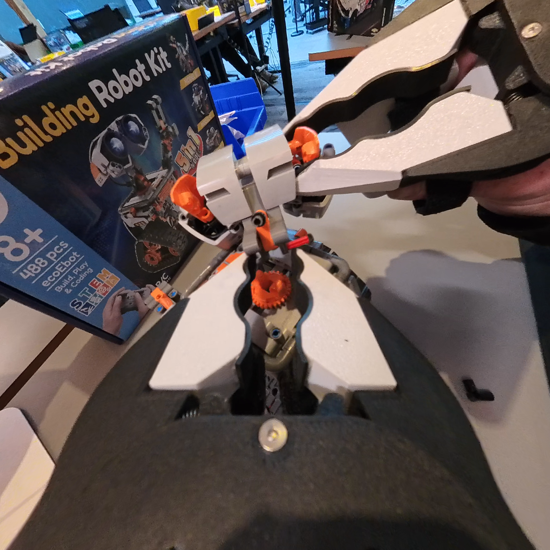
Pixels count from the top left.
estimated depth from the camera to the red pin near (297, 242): 136 mm.
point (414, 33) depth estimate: 109 mm.
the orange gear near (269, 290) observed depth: 152 mm.
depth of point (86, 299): 234 mm.
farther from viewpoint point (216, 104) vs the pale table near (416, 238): Point (216, 104).
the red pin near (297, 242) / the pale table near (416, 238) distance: 230 mm.
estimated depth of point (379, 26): 1101 mm.
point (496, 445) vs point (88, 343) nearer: Point (496, 445).
